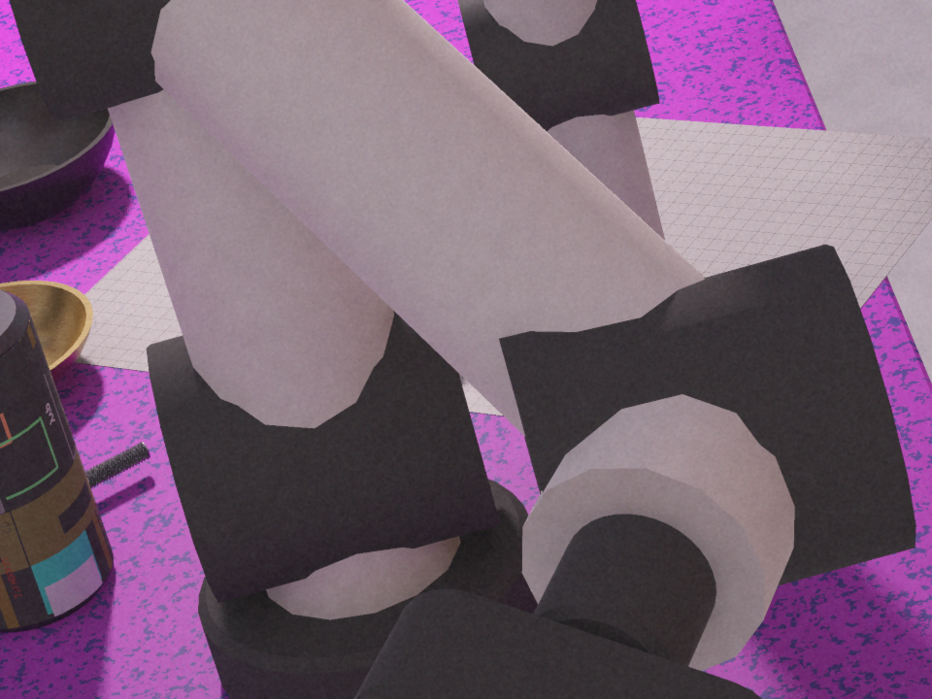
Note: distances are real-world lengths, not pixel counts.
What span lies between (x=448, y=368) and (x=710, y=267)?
28.6 cm

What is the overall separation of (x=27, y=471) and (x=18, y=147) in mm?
402

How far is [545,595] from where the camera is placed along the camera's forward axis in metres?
1.030

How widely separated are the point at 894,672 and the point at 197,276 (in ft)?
0.906

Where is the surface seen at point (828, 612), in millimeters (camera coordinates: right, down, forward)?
(129, 93, 1305)

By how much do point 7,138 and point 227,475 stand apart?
0.530 m

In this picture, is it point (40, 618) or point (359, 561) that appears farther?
point (40, 618)

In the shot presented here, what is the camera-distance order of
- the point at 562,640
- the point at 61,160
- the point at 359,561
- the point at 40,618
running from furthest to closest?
the point at 61,160 > the point at 40,618 > the point at 359,561 > the point at 562,640

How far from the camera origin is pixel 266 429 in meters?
1.267

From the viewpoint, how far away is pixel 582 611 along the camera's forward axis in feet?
3.313

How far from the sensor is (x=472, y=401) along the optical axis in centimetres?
148.3

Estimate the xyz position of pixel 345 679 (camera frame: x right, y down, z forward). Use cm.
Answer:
(-4.3, 11.6, 129.2)

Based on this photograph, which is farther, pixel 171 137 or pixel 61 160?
pixel 61 160

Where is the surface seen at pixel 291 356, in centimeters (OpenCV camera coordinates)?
(-5.9, 0.2, 124.9)

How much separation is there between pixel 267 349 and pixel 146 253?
0.418 meters

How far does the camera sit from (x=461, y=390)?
1266mm

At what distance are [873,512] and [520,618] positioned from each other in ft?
0.430

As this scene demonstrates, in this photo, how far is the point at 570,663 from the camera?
99.4 centimetres

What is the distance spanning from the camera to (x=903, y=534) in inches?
42.97

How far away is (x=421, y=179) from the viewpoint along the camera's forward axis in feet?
3.665

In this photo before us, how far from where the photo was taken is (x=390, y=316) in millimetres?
1277

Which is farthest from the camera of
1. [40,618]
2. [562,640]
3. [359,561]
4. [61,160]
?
[61,160]

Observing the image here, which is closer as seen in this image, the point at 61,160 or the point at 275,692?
the point at 275,692
